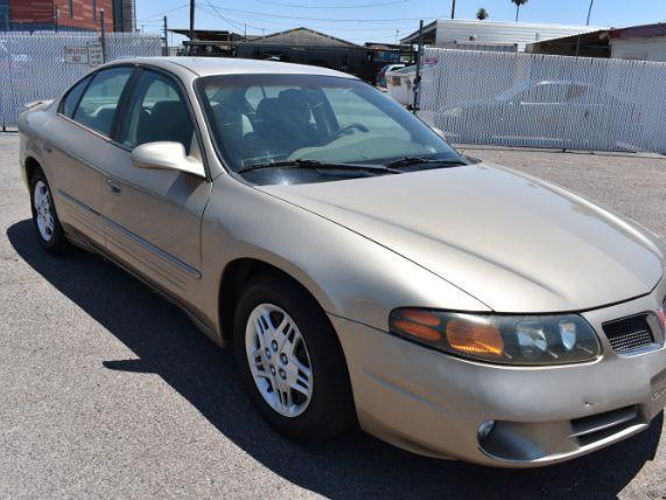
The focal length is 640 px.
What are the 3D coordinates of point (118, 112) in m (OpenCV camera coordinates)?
(-1.33, -0.85, 4.02)

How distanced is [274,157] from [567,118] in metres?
11.9

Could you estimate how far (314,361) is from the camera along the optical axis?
2504mm

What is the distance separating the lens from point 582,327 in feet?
7.22

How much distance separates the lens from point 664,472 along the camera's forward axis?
2658mm

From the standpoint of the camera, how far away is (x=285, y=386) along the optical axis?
9.05 ft

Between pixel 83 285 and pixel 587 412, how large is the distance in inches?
139

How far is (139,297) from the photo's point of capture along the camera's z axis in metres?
4.37

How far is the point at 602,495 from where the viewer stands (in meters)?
2.51

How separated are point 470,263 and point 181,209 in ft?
5.01

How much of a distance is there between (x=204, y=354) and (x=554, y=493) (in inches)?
76.9

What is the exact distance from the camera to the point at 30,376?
10.8 ft

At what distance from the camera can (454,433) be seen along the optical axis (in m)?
2.18

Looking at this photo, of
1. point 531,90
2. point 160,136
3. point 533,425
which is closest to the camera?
point 533,425

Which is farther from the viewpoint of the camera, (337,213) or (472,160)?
(472,160)

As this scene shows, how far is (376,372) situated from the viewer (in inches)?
90.9

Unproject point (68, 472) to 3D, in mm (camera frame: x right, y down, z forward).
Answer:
(-1043, 876, 2546)

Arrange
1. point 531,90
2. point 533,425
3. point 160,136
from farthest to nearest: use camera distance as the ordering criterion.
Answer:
point 531,90
point 160,136
point 533,425

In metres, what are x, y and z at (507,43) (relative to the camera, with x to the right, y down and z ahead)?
(10.56, -12.43, 38.89)

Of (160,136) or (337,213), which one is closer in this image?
(337,213)

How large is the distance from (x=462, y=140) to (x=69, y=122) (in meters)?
10.5

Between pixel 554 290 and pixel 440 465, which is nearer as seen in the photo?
pixel 554 290

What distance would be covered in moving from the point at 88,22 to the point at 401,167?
53.0 metres
